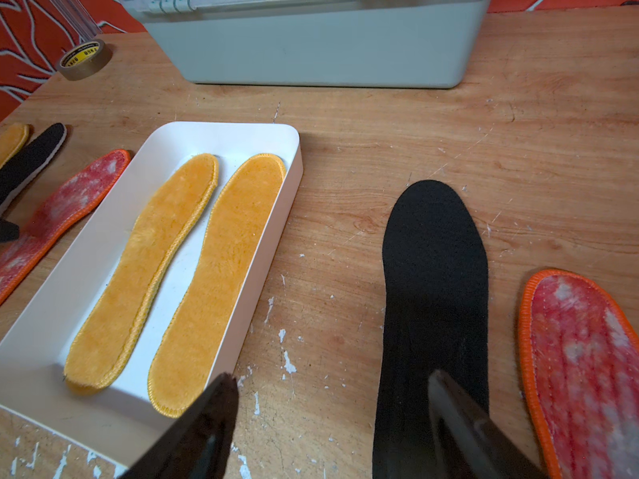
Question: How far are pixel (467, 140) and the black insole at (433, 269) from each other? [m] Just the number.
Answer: 0.145

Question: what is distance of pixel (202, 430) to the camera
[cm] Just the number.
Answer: 7.5

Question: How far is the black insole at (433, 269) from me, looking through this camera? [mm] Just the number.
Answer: 212

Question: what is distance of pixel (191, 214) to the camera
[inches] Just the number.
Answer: 11.1

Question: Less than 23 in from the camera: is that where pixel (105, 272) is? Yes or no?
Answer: Yes

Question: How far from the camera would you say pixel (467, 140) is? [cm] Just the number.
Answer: 27.0

